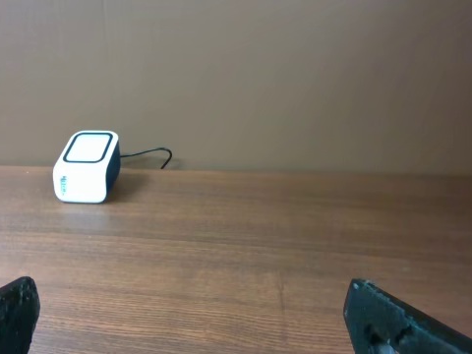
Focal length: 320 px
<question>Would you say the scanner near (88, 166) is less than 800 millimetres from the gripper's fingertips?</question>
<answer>Yes</answer>
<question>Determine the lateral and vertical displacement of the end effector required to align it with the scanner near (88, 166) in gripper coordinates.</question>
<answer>Left 168 millimetres, down 126 millimetres</answer>
